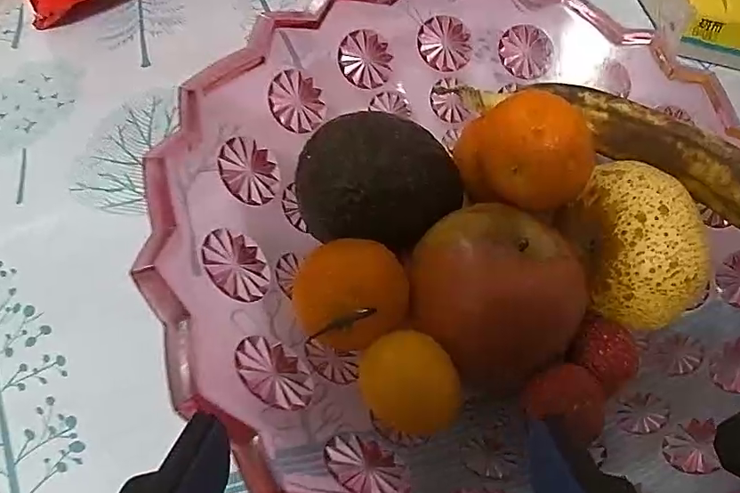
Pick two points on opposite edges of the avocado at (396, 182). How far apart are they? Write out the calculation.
True span ≈ 6.4 cm
Edge pixels: (296, 169), (462, 191)
Span in pixels = √((462 − 296)² + (191 − 169)²) = 167 px
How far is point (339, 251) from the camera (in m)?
0.181
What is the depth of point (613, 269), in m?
0.190
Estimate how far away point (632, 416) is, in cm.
19.4
